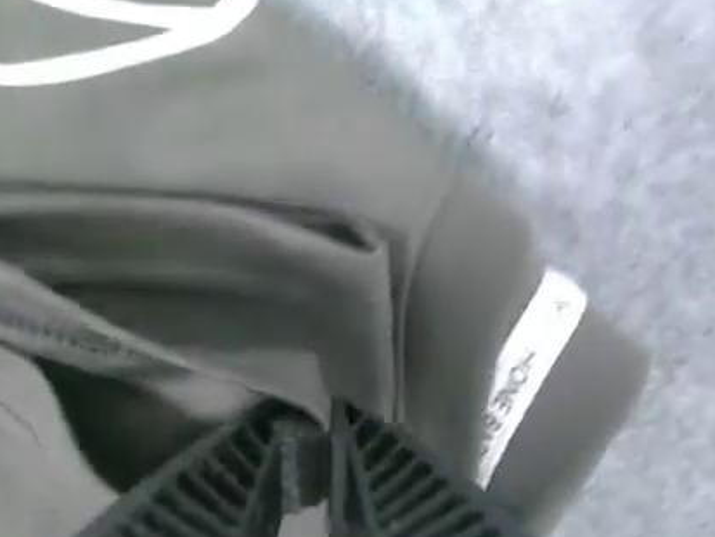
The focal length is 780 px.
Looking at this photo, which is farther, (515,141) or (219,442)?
(515,141)

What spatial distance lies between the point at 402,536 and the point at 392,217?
69mm

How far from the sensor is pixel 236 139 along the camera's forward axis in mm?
146

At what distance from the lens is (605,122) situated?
0.17m

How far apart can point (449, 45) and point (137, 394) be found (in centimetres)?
9.3

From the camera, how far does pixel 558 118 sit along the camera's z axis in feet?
0.55

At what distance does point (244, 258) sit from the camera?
0.14m

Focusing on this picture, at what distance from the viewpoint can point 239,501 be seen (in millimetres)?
106

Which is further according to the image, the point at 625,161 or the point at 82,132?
the point at 625,161

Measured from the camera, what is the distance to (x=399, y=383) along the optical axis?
15.5 centimetres

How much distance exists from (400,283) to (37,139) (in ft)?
0.23

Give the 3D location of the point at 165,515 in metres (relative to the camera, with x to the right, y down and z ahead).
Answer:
(-0.024, 0.031, 0.097)

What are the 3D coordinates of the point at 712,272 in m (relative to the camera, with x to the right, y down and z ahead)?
(0.082, 0.001, 0.179)

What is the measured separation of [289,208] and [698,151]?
0.302ft

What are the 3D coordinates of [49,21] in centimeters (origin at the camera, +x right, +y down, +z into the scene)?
(-5.4, -4.3, 13.9)

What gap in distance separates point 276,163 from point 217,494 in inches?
2.61

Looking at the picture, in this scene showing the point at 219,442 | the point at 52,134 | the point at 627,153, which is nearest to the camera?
the point at 219,442

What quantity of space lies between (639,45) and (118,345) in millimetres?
122

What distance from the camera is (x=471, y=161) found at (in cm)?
16.6

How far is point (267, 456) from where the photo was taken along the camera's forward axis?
0.12m

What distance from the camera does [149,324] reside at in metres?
0.14

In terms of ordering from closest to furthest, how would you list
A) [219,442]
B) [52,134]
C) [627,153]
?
[219,442], [52,134], [627,153]

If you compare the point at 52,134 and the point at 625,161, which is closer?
the point at 52,134
